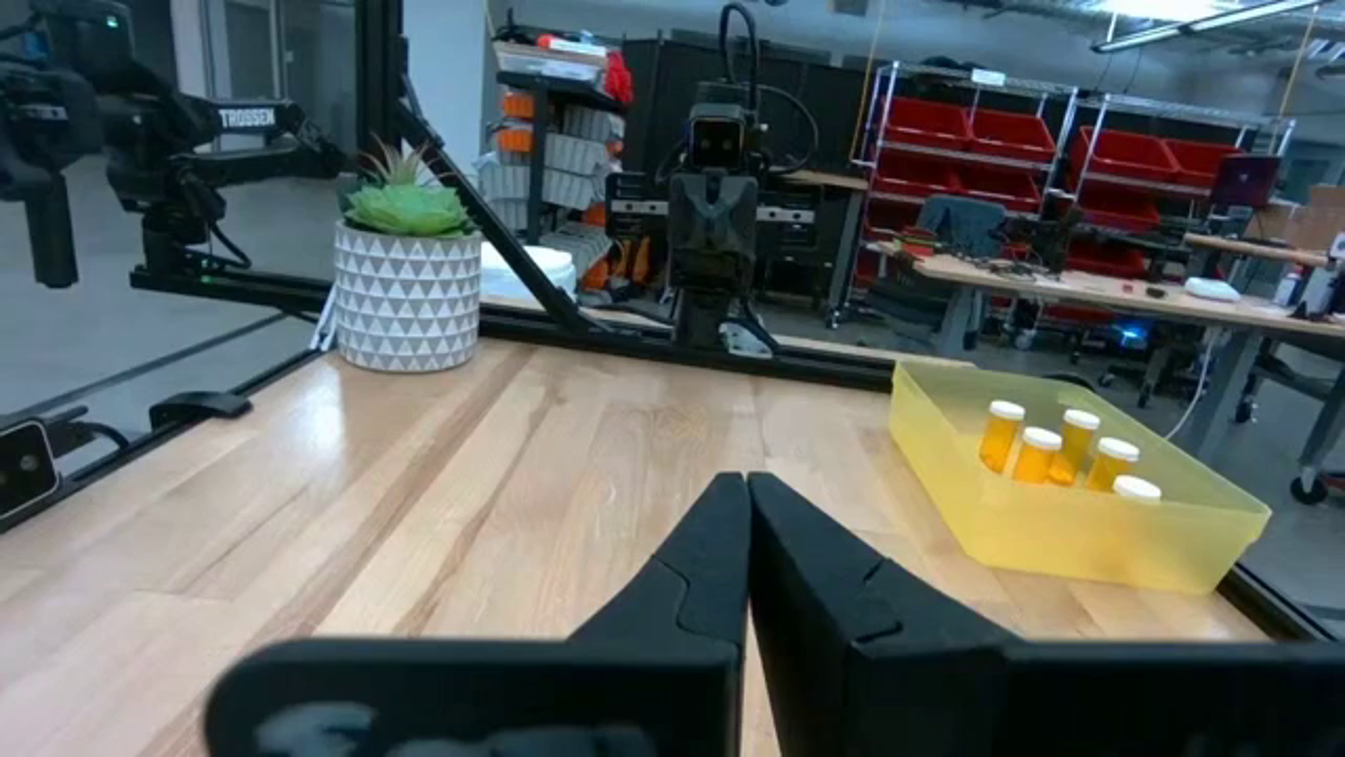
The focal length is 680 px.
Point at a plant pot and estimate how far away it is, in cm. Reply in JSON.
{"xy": [408, 276], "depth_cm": 59.2}
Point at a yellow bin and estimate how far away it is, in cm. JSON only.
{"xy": [1053, 528], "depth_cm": 43.3}
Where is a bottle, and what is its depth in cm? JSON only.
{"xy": [1005, 413], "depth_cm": 56.2}
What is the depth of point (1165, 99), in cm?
451.1
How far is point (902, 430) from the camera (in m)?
0.611
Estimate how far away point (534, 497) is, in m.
0.455
